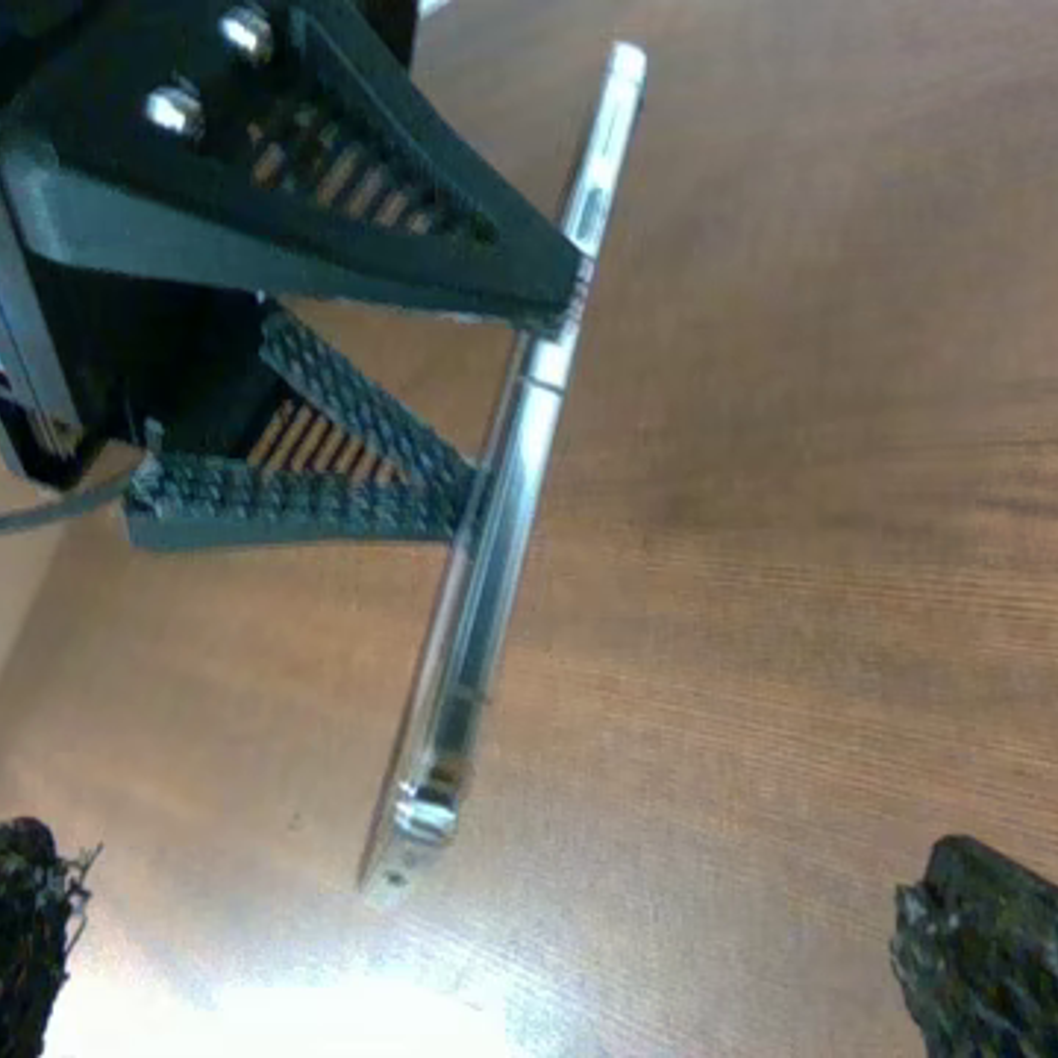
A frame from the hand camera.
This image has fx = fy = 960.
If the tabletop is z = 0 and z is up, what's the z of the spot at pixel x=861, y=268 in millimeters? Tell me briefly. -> Its height is 0 mm.
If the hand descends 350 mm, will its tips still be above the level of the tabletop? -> No
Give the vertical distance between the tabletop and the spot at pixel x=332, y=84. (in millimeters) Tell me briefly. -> Its height is 217 mm.
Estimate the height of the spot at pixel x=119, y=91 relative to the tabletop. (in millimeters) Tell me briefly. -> Its height is 243 mm.
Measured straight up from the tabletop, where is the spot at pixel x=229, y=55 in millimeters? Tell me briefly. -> Its height is 231 mm.
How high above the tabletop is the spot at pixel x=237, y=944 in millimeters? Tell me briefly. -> Its height is 0 mm.
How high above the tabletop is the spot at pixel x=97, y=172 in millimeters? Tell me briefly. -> Its height is 242 mm.
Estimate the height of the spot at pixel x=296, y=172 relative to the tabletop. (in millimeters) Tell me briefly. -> Its height is 217 mm.
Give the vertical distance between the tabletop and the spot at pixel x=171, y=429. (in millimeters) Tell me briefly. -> It's 192 mm up.
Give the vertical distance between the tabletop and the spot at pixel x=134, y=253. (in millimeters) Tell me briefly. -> Its height is 232 mm.
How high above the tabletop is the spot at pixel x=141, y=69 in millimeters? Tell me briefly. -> Its height is 242 mm.
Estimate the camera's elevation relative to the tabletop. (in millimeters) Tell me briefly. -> It's 267 mm up.
